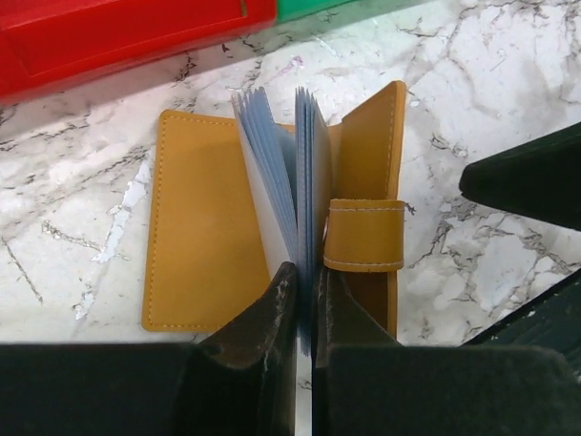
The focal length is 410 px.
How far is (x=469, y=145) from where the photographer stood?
25.8 centimetres

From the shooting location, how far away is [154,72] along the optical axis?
208 mm

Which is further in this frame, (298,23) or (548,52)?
(548,52)

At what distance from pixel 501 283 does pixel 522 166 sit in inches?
6.35

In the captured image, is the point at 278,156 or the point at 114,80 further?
the point at 114,80

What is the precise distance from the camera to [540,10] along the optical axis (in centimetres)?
28.2

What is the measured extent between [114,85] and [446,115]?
0.621 feet

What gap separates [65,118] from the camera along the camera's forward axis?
19.7 cm

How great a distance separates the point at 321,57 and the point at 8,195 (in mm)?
166

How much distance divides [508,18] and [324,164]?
21.5 centimetres

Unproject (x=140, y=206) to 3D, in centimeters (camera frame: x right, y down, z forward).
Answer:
(-7.0, -0.5, 20.3)

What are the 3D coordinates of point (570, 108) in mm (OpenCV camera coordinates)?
(207, -81, 285)

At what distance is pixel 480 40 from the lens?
0.265m

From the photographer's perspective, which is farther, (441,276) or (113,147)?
(441,276)

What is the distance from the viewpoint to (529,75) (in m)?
0.276

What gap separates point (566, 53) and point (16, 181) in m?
0.354

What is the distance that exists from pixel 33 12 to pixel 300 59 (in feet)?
0.404

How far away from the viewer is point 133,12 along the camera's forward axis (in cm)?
16.6

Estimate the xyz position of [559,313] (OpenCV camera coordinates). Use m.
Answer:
(0.190, 0.068, 0.273)

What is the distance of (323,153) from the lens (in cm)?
15.6

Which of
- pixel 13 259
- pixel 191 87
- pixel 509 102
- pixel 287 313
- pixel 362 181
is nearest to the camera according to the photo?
pixel 287 313

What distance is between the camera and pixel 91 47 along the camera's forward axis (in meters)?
0.167

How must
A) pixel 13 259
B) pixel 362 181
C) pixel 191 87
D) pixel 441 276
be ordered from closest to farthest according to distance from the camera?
pixel 362 181 → pixel 13 259 → pixel 191 87 → pixel 441 276
